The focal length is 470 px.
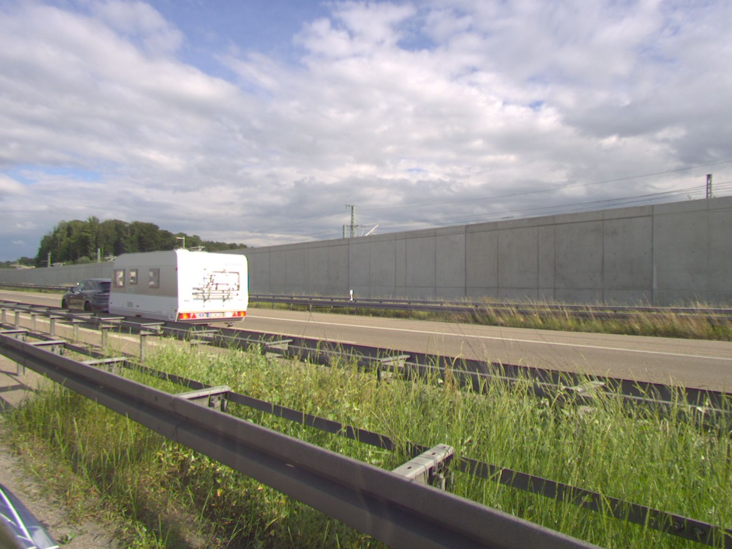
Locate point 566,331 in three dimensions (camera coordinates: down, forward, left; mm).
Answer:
(2087, 17379, -7517)

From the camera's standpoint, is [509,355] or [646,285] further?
[646,285]

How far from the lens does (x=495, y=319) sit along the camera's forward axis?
1984 cm

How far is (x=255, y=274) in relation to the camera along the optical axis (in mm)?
11550

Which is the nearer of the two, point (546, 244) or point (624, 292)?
point (624, 292)

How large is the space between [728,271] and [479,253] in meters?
11.9

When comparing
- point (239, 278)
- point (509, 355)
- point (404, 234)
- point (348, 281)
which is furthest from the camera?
point (348, 281)

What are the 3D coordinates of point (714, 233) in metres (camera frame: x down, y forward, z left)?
(-1.70, 19.45, -14.81)

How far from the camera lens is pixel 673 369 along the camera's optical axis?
8.43 m

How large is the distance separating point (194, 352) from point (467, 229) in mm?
20422

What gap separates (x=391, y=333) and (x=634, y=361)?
25.1ft

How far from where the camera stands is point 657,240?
21.0 meters

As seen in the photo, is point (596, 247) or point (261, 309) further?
point (596, 247)

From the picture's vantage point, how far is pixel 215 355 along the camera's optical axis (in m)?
10.1

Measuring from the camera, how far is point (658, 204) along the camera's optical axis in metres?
21.0

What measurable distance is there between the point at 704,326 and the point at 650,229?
7.82 meters

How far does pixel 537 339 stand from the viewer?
45.5 ft

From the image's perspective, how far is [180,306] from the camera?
41.9ft

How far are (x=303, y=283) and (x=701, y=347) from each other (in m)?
10.5

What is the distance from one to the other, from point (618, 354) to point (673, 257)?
13.3 metres

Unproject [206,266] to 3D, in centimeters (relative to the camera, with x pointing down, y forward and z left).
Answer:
(-18, 1192, 394)

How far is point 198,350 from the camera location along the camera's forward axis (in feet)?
35.4

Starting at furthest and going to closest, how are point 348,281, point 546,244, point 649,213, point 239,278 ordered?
point 348,281 → point 546,244 → point 649,213 → point 239,278
